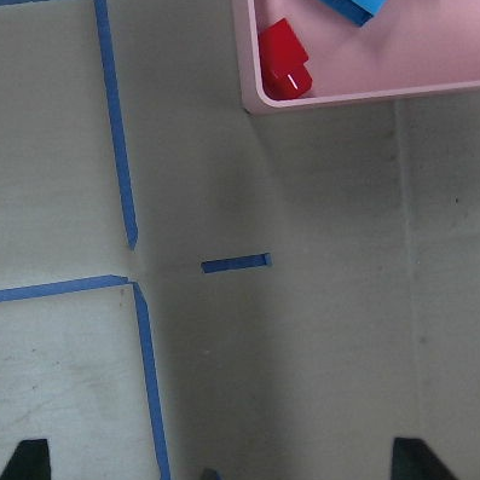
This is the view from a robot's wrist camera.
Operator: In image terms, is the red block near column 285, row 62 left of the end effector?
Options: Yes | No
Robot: No
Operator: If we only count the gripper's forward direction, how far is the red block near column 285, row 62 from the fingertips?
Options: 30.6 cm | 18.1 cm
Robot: 30.6 cm
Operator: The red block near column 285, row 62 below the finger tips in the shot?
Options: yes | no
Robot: no
